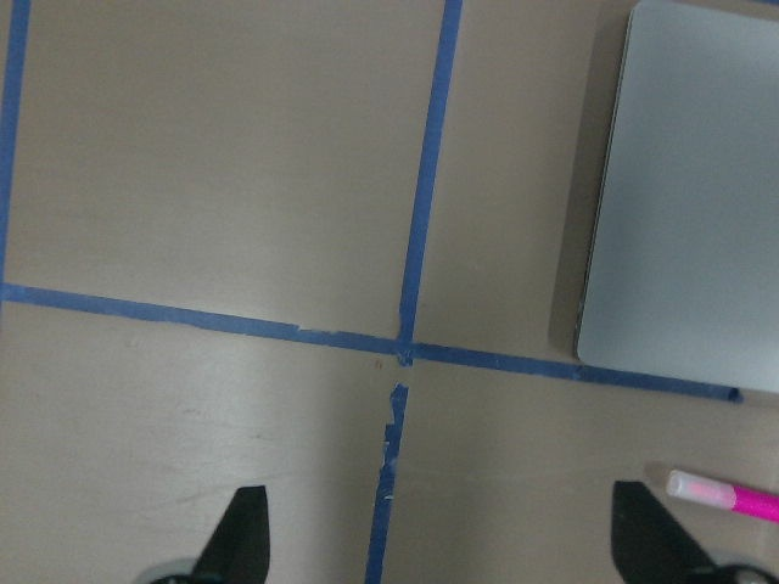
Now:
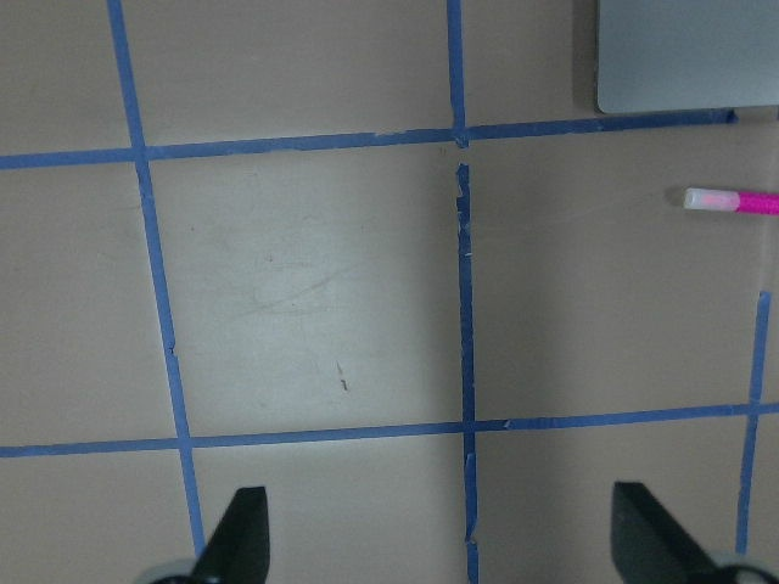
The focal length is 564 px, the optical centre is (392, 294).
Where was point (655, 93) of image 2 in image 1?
[648, 350]
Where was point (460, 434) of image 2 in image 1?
out of view
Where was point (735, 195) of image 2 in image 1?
[730, 489]
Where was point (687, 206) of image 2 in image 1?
[670, 492]
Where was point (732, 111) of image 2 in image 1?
[736, 390]
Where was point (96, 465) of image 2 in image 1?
out of view
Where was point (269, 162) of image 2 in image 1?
[157, 334]
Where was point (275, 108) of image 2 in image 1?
[179, 272]
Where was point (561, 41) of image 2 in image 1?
[545, 267]
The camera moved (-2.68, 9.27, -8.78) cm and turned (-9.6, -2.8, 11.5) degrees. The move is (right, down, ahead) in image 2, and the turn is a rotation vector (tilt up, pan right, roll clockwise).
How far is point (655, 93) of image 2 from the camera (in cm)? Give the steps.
In image 1: (648, 350)
Lens distortion: small
Without the rotation = (648, 350) rotated by (9.6, 2.8, -11.5) degrees = (680, 200)
Parallax in y = 200 - 93 = 107 px
Pixels from centre = 200 - 294 = -94 px
Depth = (focal length × move down - pixels from centre × move ahead) / parallax = (564 × 9.27 - (-94) × (-8.78)) / 107 = (5228.28 - 825.32) / 107 = 4402.96 / 107 = 41.1 cm
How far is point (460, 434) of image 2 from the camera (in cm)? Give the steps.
In image 1: out of view, so can't triangulate
Depth ≈ 48.1 cm
